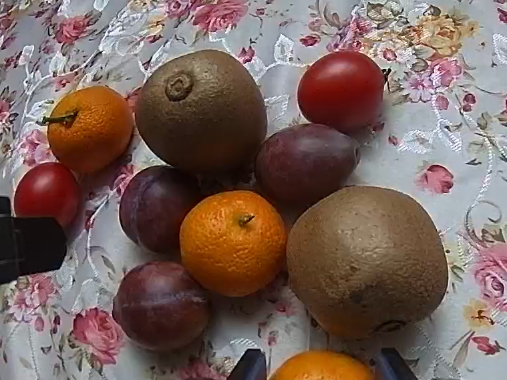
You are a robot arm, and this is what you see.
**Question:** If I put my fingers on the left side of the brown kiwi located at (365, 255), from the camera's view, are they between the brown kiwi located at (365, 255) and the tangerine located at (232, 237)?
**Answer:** yes

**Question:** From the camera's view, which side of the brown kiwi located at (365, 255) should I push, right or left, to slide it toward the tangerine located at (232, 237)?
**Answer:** right

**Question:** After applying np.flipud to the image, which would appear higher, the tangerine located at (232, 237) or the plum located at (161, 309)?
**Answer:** the plum

